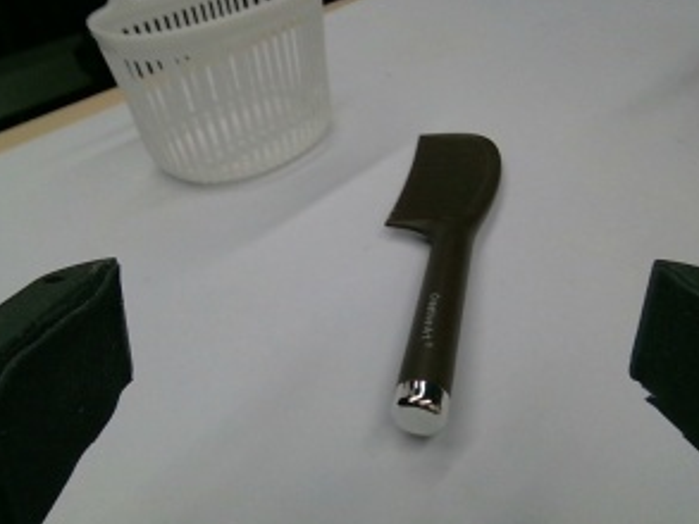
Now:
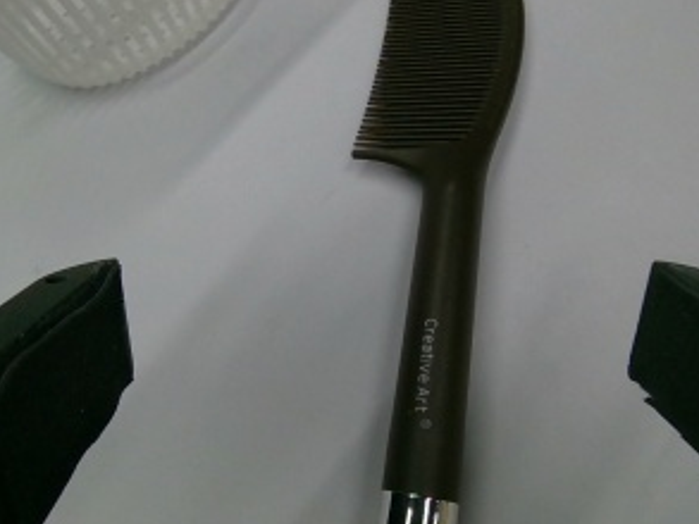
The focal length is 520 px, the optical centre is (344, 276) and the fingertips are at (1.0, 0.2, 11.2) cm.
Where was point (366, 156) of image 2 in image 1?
[393, 224]
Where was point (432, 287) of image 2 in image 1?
[437, 278]
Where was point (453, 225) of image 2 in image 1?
[451, 255]
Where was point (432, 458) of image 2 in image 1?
[434, 362]
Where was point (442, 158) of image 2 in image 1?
[444, 225]
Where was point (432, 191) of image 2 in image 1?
[437, 244]
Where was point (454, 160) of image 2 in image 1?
[453, 226]
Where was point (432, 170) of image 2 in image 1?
[437, 232]
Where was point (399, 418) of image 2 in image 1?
[411, 343]
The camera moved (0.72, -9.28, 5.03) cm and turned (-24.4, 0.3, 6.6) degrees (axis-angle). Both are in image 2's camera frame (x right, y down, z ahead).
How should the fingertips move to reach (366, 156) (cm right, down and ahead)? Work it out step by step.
In image 1: (393, 224)
Lens distortion: small
Without the rotation = (393, 224) rotated by (24.4, -0.3, -6.6) degrees = (376, -31)
Disparity in y = -31 - 156 = -187 px
Pixels from centre = -31 - 276 = -307 px
Depth = (focal length × move down - pixels from centre × move ahead) / disparity = (520 × (-9.28) - (-307) × 5.03) / (-187) = (-4825.6 - (-1544.21)) / (-187) = -3281.39 / (-187) = 17.5 cm
Right of the camera = (x - centre x) × depth / focal length = (366 - 344) × 17.5 / 520 = 0.7 cm
Down from the camera = (y - centre y) × depth / focal length = (156 - 276) × 17.5 / 520 = -4.0 cm
Offset = (right, down, depth) - fingertips = (0.7, -4.0, 17.5) - (1.0, 0.2, 11.2) = (-0.3, -4.2, 6.3) cm
Between the fingers? no
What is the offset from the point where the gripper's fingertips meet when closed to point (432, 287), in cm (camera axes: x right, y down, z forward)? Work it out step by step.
In image 1: (437, 278)
Lens distortion: small
Without the rotation = (437, 278) rotated by (24.4, -0.3, -6.6) degrees = (429, 31)
Disparity in y = 31 - 287 = -256 px
Pixels from centre = 31 - 276 = -245 px
Depth = (focal length × move down - pixels from centre × move ahead) / disparity = (520 × (-9.28) - (-245) × 5.03) / (-256) = (-4825.6 - (-1232.35)) / (-256) = -3593.25 / (-256) = 14.0 cm
Right of the camera = (x - centre x) × depth / focal length = (432 - 344) × 14.0 / 520 = 2.4 cm
Down from the camera = (y - centre y) × depth / focal length = (287 - 276) × 14.0 / 520 = 0.3 cm
Offset = (right, down, depth) - fingertips = (2.4, 0.3, 14.0) - (1.0, 0.2, 11.2) = (1.4, 0.1, 2.8) cm
Between the fingers? no
